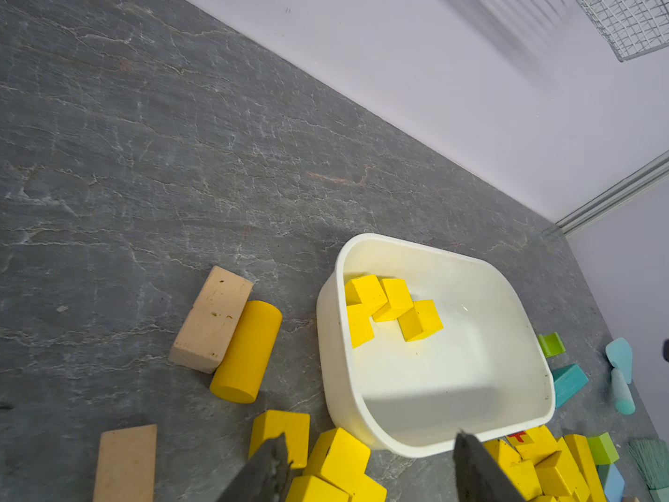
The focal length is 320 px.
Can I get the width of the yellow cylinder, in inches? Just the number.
1.1

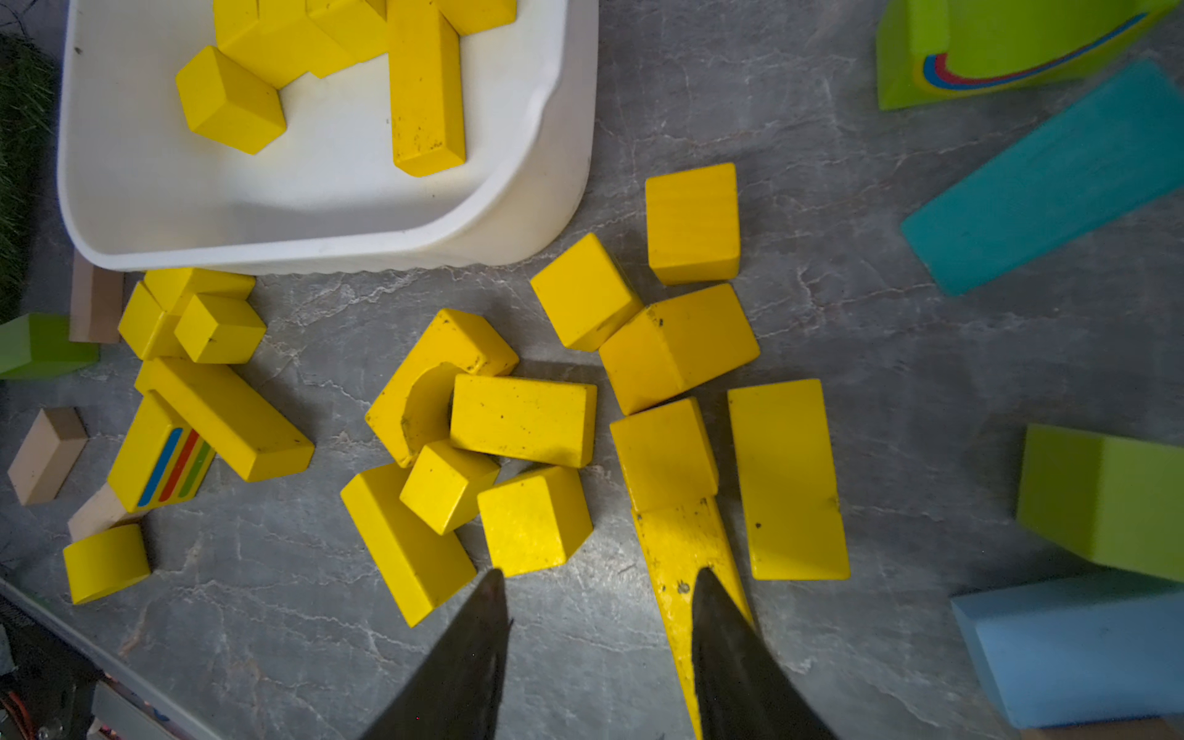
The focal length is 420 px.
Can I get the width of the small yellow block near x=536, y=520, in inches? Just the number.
1.5

